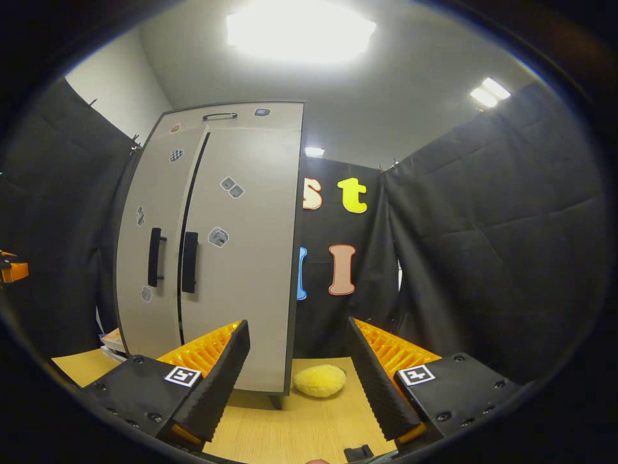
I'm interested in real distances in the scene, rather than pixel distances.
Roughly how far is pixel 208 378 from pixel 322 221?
1.157 m

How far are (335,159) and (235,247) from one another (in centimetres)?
128.3

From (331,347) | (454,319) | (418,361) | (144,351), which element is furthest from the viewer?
(331,347)

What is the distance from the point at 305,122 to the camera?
53.7 cm

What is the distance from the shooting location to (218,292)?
41.0 cm

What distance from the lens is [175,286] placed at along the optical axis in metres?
0.410

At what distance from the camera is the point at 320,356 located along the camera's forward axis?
1035 millimetres

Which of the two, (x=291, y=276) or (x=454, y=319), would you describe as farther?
(x=454, y=319)

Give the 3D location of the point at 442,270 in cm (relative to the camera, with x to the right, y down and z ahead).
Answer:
(62.1, 19.5, 79.0)

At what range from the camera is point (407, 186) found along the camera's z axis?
1.126m

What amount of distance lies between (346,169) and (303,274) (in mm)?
846

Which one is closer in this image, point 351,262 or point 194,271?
point 194,271

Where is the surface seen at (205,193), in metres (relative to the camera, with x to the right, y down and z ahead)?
(-0.255, -0.109, 0.452)

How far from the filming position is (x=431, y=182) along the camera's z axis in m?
0.929

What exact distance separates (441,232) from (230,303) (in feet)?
3.054

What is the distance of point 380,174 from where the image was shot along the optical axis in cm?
140.6

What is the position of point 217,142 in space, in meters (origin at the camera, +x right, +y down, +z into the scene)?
(-0.254, -0.290, 0.490)

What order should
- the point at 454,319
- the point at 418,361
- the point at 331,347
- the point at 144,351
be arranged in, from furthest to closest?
the point at 331,347 > the point at 454,319 > the point at 144,351 > the point at 418,361

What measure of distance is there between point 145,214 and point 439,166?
1.267 meters

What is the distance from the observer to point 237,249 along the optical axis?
1.415 feet

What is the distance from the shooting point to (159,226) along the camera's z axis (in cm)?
43.1

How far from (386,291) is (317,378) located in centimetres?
77.0

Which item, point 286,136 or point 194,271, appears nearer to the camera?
point 194,271
